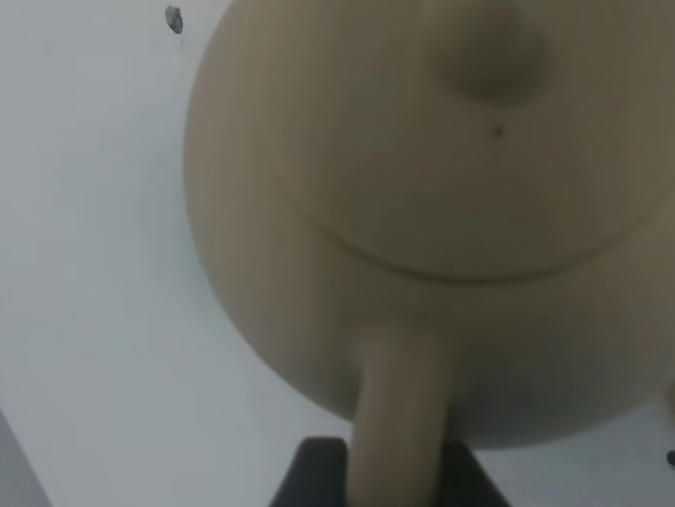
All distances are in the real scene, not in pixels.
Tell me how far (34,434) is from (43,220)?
0.314ft

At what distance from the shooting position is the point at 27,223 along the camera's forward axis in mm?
300

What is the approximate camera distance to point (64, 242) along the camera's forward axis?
29.1 centimetres

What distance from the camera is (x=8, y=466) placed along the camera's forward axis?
35.7cm

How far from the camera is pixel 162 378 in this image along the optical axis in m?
0.29

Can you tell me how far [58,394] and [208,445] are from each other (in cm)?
7.3

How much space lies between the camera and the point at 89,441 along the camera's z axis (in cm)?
32.6

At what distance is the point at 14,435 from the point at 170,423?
0.09 m

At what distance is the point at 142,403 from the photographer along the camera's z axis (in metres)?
0.30

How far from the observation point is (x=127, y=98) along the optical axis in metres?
0.25

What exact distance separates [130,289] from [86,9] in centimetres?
8.5

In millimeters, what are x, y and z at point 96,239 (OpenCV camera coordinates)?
(-75, -4, 281)

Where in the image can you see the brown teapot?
(478,179)

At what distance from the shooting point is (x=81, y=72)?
0.26m

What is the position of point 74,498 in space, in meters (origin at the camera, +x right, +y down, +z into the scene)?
(-0.099, 0.093, 0.346)
